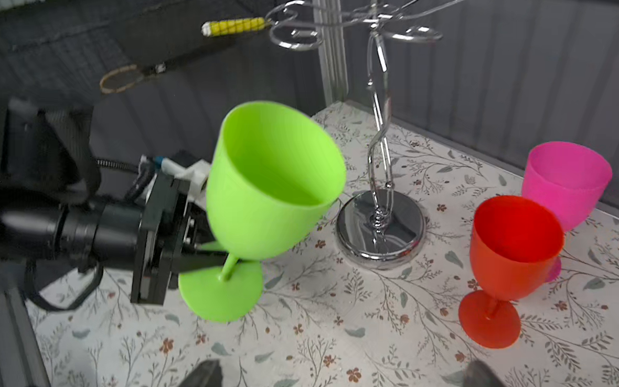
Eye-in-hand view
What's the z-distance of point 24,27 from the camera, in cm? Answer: Relative to the camera, point 24,27 sits at a depth of 49.0 cm.
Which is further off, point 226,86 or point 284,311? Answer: When point 226,86 and point 284,311 are compared by camera distance, the farther is point 226,86.
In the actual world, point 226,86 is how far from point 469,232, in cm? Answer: Point 226,86 and point 469,232 sit about 52.6 cm from each other.
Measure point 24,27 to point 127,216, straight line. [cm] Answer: In the real scene, point 24,27 and point 127,216 are separated by 36.0 cm, point to point.
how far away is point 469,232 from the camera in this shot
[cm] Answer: From the lens, point 469,232 is about 54.4 cm away.
